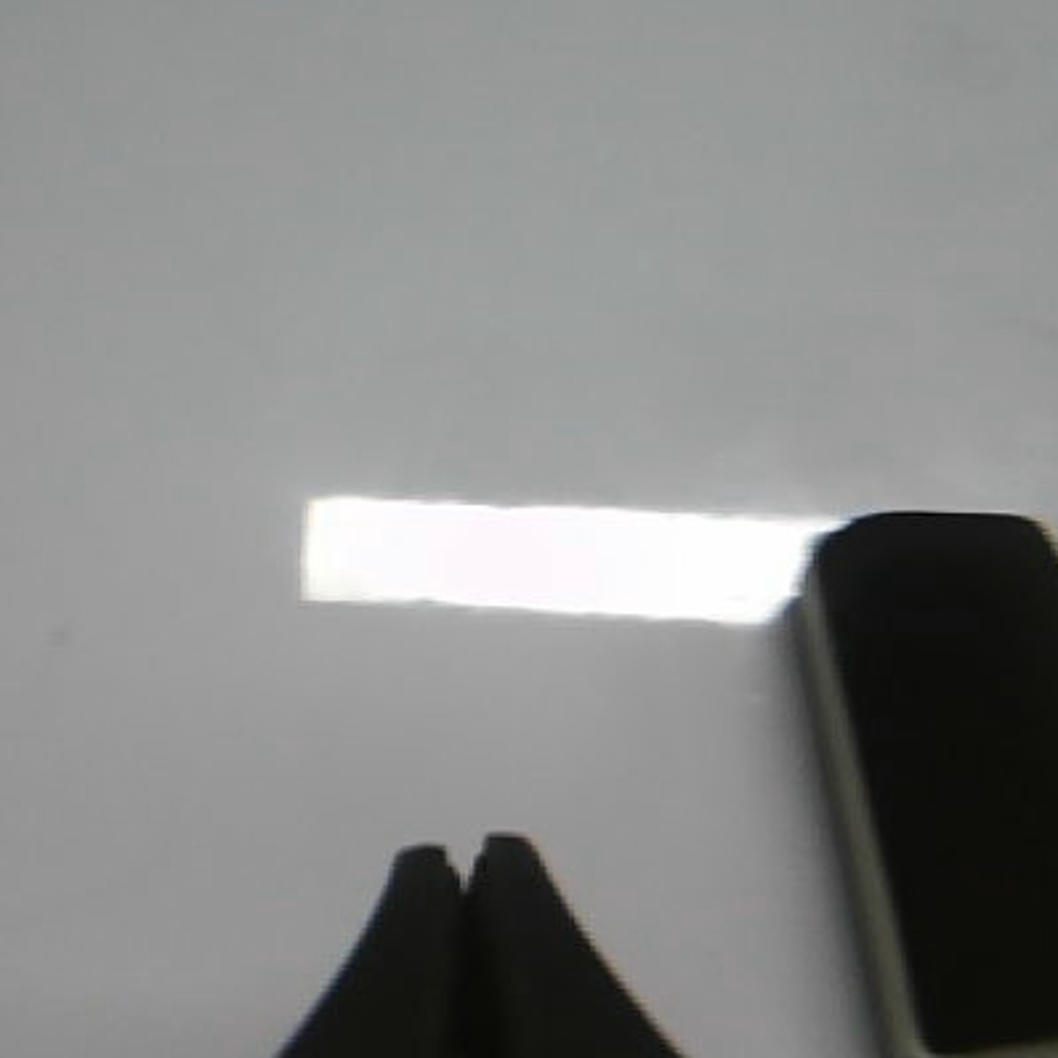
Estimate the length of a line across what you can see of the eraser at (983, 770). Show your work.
Actual size ≈ 11.0 cm
Edges: (924, 514), (1047, 1047)
Size in pixels = sqrt((1047 - 924)^2 + (1047 - 514)^2) = 547 px
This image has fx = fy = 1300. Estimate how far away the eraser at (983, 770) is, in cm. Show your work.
Distance = focal length * actual size / size in pixels = 1300 * 11.0 / 547 = 26.1 cm
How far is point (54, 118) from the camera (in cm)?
37.3
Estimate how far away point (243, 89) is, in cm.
37.8
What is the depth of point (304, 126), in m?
0.371
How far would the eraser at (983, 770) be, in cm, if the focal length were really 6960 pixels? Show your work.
Distance = focal length * actual size / size in pixels = 6960 * 11.0 / 547 = 140.0 cm
